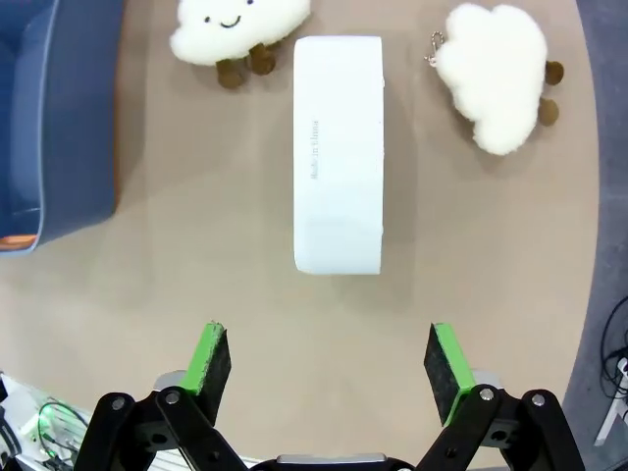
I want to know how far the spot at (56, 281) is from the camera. Approximately 330 mm.
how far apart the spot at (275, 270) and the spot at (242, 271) Approximately 27 mm.
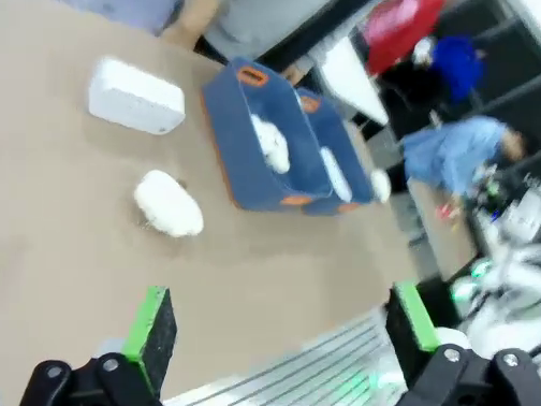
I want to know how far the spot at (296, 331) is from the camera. Approximately 631 mm.
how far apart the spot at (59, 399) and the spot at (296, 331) Approximately 583 mm.
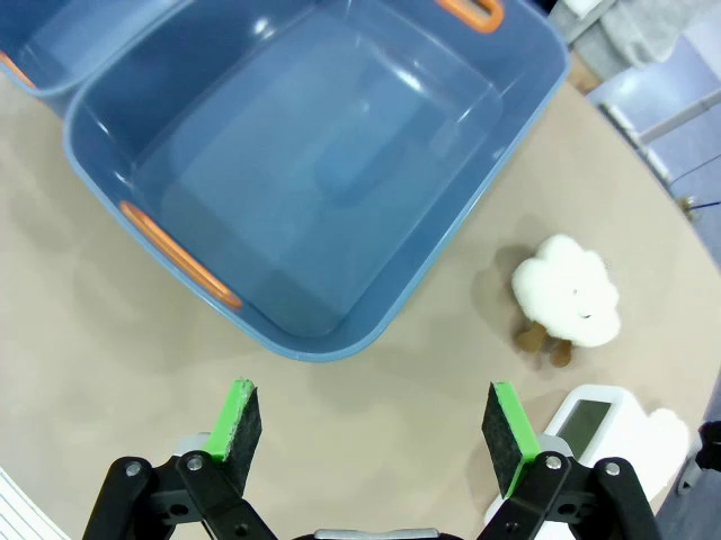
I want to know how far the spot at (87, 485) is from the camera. Approximately 219 mm.
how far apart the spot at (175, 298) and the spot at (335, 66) Approximately 207 mm.
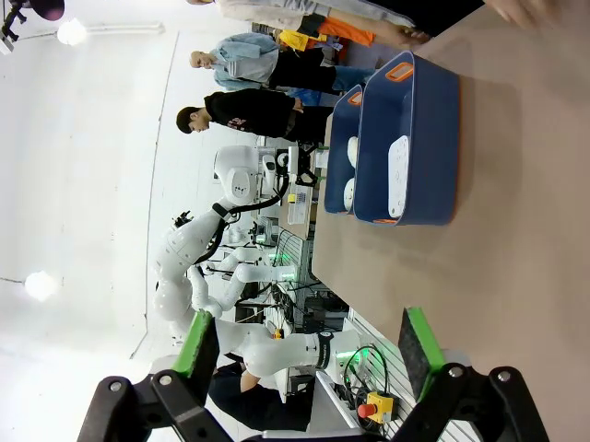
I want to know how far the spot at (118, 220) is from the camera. Approximately 4723 mm.
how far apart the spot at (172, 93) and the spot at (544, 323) Approximately 5502 mm.
